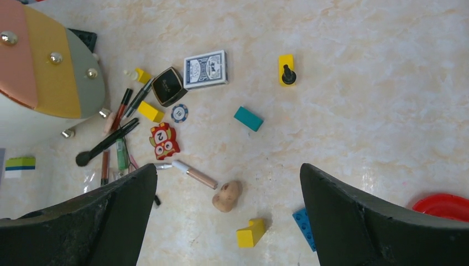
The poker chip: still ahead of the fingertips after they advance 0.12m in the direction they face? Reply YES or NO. YES
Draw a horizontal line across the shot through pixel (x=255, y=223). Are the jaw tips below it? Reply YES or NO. NO
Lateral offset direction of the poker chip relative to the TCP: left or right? left
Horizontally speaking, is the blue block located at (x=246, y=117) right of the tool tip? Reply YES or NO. YES
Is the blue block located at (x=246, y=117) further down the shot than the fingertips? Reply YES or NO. NO
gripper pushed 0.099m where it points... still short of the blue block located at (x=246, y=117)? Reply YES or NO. YES
